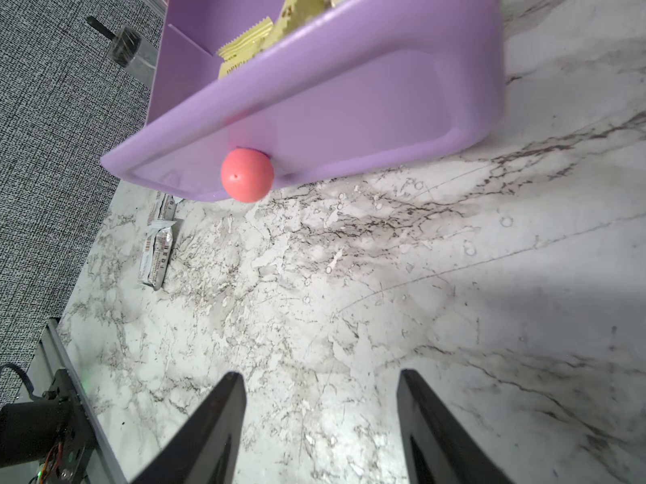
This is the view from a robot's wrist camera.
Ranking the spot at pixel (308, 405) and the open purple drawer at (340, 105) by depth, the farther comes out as the spot at pixel (308, 405).
